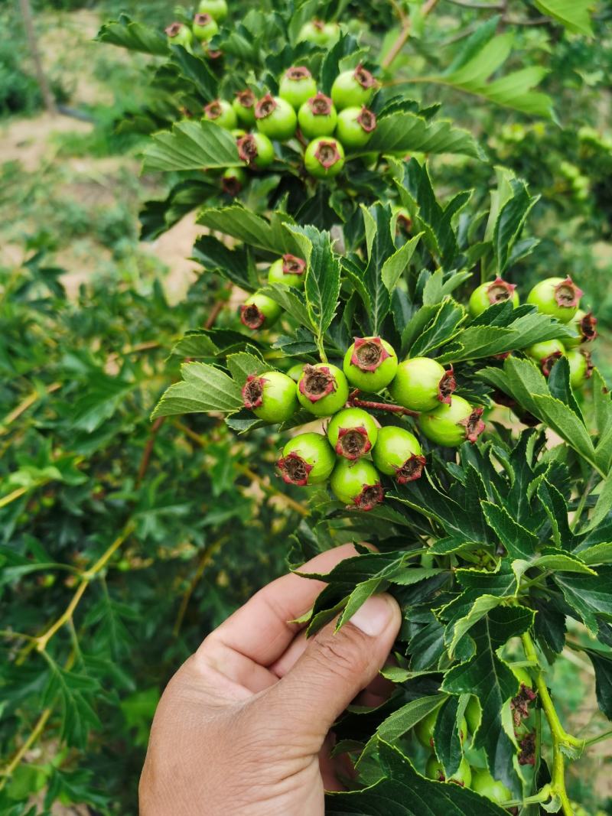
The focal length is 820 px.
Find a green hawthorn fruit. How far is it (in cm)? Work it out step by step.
Location: (422, 385)
Opposite edges: (389, 385), (455, 382)
Apparent size = sqrt((455 - 389)**2 + (385 - 382)**2) = 66 px
Actual size ~ 1.9 cm
Distance from the camera = focal length * actual size / apparent size = 820 * 1.9 / 66 = 23.6 cm
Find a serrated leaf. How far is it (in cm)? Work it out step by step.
Location: (192, 147)
Opposite edges: (144, 151), (235, 145)
Apparent size = sqrt((235 - 144)**2 + (151 - 145)**2) = 91 px
Actual size ~ 3.3 cm
Distance from the camera = focal length * actual size / apparent size = 820 * 3.3 / 91 = 29.7 cm
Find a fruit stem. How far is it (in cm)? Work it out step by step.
Location: (378, 405)
Opposite edges: (347, 399), (418, 414)
Apparent size = sqrt((418 - 347)**2 + (414 - 399)**2) = 73 px
Actual size ~ 2.2 cm
Distance from the camera = focal length * actual size / apparent size = 820 * 2.2 / 73 = 24.7 cm
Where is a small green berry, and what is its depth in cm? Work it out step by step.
Location: (352, 433)
Opposite edges: (351, 460), (354, 408)
Apparent size = sqrt((354 - 351)**2 + (460 - 408)**2) = 52 px
Actual size ~ 1.5 cm
Distance from the camera = focal length * actual size / apparent size = 820 * 1.5 / 52 = 23.7 cm
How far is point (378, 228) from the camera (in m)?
0.258
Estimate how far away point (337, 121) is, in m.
0.300
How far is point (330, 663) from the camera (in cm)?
27.2
